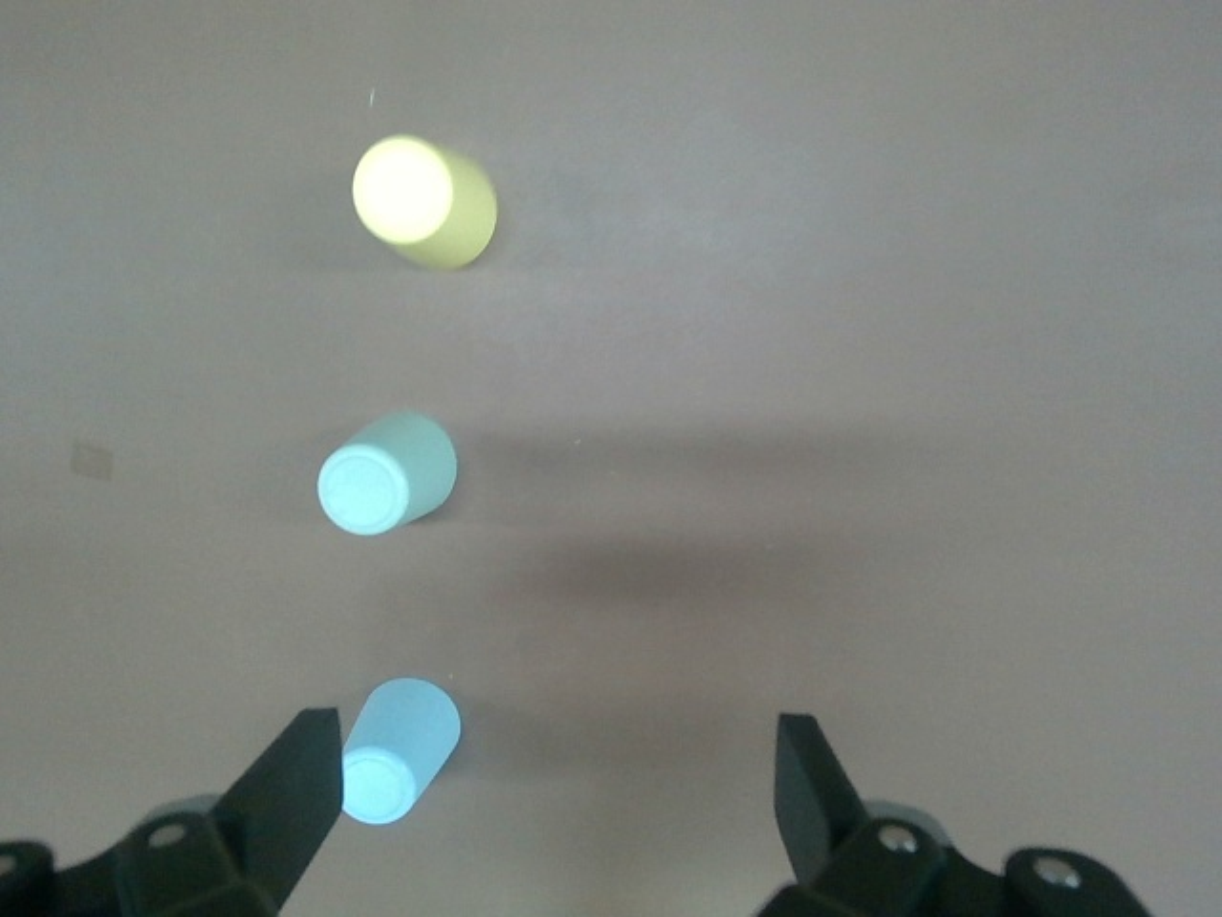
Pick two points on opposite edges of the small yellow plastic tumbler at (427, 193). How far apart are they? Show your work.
Physical span: about 6.2 cm
Edges: (399, 251), (448, 152)
Span in the image = sqrt((448 - 399)^2 + (251 - 152)^2) = 110 px
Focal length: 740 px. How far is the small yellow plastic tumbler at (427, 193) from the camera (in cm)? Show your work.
Depth = focal length * physical span / span in the image = 740 * 6.2 / 110 = 41.7 cm
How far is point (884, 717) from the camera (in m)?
0.55
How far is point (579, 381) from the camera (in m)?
0.51
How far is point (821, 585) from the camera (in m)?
0.53
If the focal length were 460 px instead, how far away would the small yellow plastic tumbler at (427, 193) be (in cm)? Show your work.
Depth = focal length * physical span / span in the image = 460 * 6.2 / 110 = 25.9 cm
